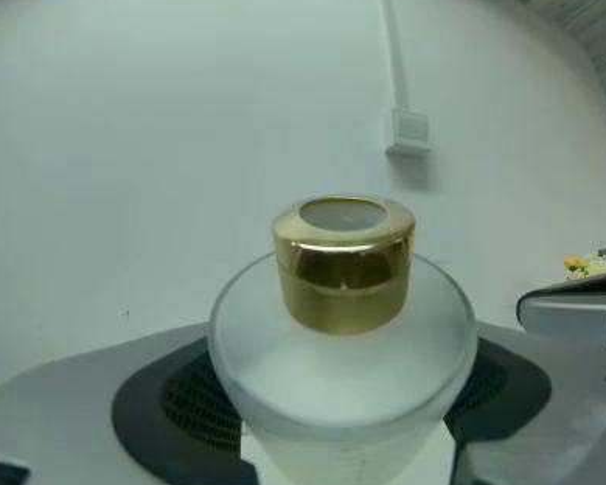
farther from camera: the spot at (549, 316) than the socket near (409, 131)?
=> No
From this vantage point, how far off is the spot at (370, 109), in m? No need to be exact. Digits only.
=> 0.41
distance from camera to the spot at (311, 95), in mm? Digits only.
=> 398
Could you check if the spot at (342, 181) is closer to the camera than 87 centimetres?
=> Yes
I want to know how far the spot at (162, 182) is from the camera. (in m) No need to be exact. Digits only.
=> 0.37
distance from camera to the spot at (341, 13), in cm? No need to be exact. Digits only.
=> 40
